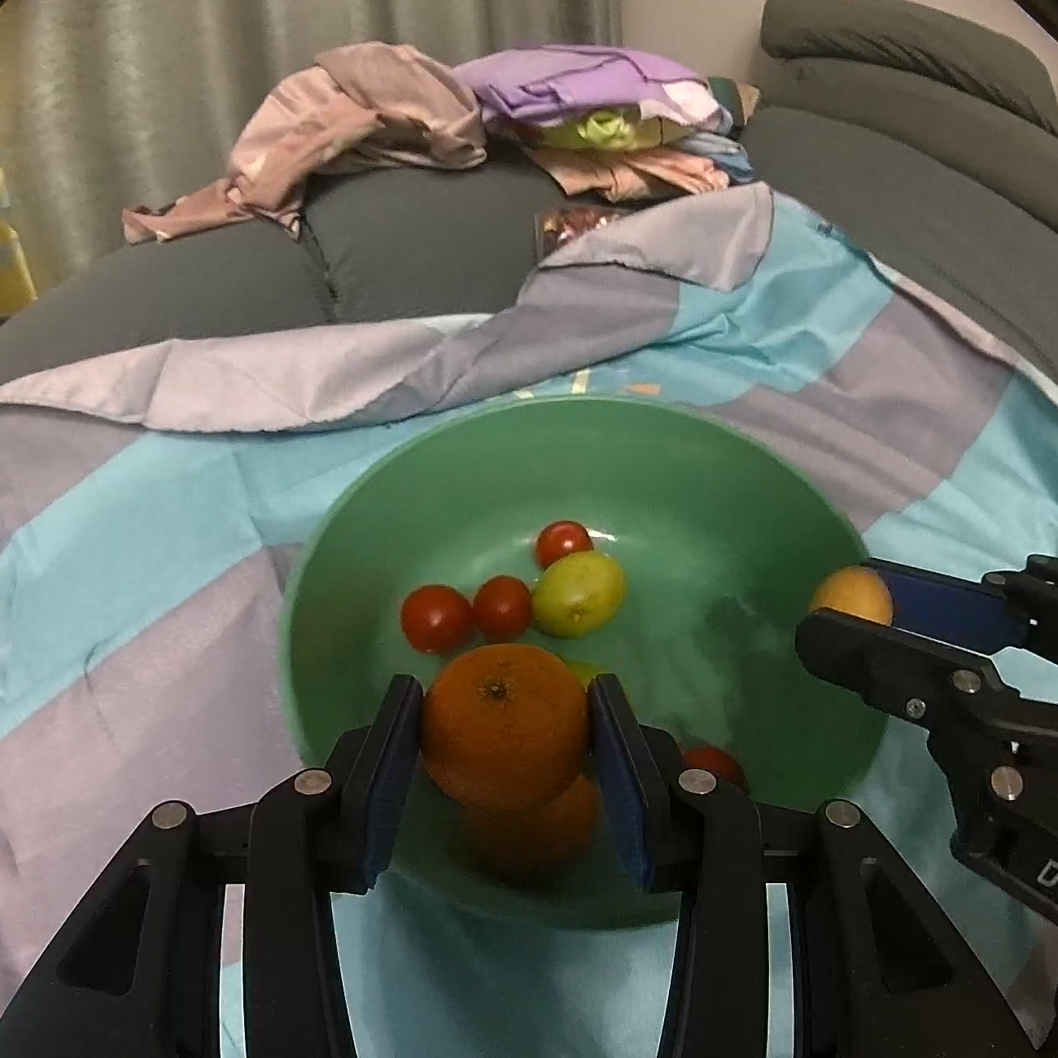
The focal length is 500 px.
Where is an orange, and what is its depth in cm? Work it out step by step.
Pixel: (504, 718)
Edges: (421, 727), (588, 727)
Size in the image = 588 − 421 = 167 px
Real size ≈ 3.7 cm
Distance = focal length × real size ÷ size in the image = 500 × 3.7 ÷ 167 = 11.1 cm
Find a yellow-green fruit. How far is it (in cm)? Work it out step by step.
Pixel: (582, 589)
Edges: (532, 598), (625, 591)
Size in the image = √((625 − 532)² + (598 − 591)²) = 93 px
Real size ≈ 4.1 cm
Distance = focal length × real size ÷ size in the image = 500 × 4.1 ÷ 93 = 22.0 cm
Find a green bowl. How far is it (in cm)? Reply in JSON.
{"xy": [722, 538], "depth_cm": 22.4}
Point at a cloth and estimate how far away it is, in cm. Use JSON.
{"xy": [89, 630], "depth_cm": 24.2}
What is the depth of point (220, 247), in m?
0.339
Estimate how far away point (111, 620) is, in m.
0.247
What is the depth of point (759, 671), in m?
0.197
